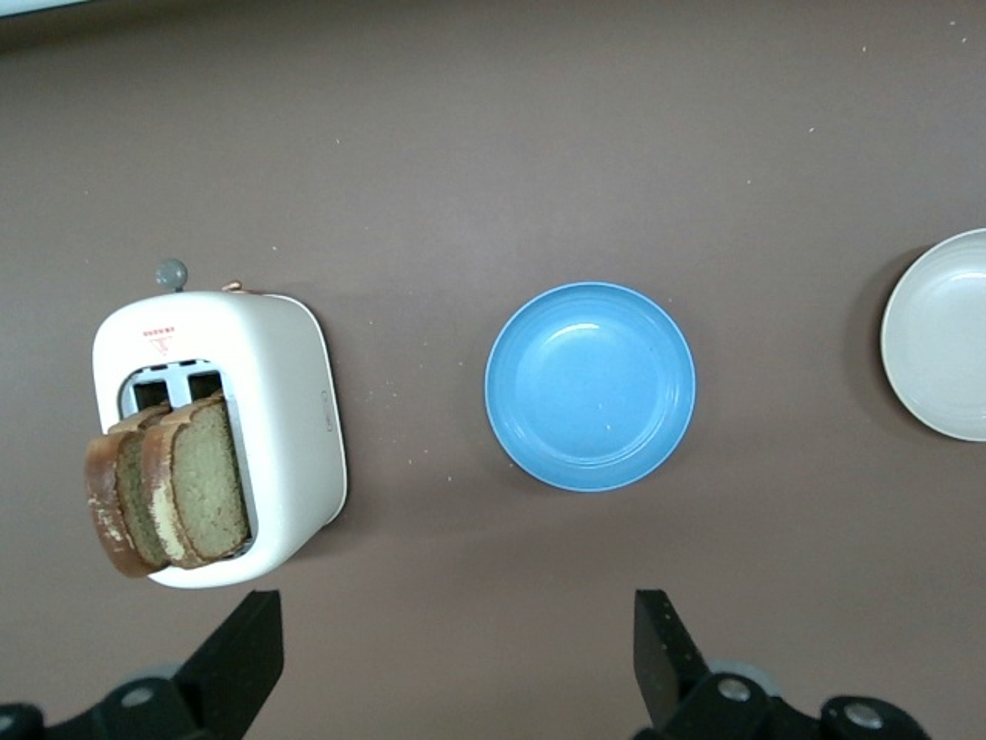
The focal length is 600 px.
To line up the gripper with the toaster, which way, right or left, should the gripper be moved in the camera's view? Left
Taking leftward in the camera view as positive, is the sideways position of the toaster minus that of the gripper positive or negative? Positive
